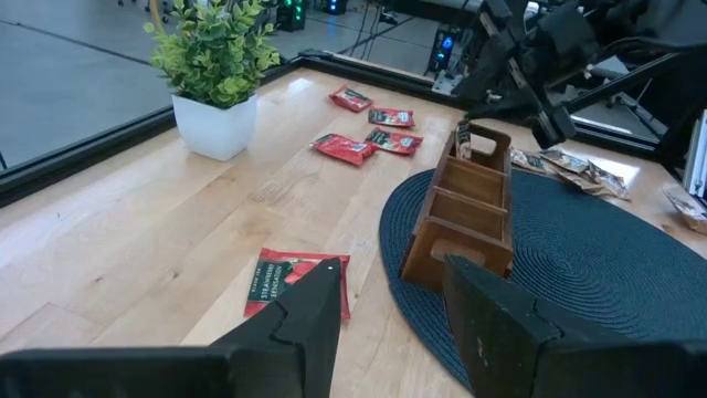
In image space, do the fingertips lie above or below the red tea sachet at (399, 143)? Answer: below
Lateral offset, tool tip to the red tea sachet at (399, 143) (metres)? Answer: right: 0.050
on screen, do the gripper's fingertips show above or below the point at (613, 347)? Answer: above
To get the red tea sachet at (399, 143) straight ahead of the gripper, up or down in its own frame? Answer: down
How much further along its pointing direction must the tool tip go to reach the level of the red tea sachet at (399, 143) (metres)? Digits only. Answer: 0.421
